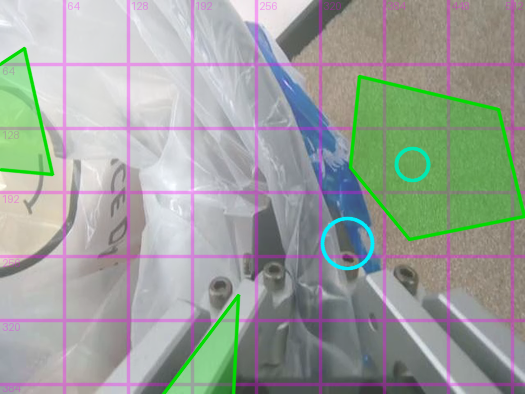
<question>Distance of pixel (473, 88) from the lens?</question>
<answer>33.8 centimeters</answer>
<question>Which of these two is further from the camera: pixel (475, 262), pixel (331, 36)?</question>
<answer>Pixel (331, 36)</answer>
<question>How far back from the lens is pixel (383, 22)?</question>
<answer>41.7 centimeters</answer>
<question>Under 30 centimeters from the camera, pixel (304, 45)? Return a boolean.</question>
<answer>False</answer>
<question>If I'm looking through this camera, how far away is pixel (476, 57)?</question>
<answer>34.3 centimeters</answer>
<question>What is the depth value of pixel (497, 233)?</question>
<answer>29.3 centimeters</answer>
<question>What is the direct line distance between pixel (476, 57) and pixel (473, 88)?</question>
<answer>3.3 centimeters</answer>
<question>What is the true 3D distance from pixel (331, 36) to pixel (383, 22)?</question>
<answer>8.1 centimeters</answer>
